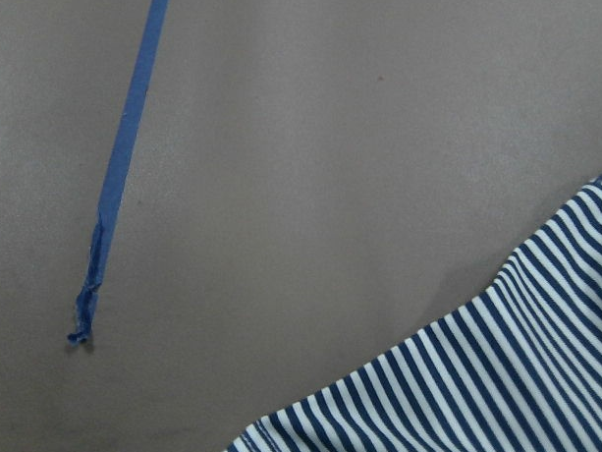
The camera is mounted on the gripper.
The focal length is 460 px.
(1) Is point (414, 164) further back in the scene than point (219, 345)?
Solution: yep
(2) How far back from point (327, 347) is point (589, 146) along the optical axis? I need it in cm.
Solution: 3 cm
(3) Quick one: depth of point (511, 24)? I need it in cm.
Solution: 24 cm
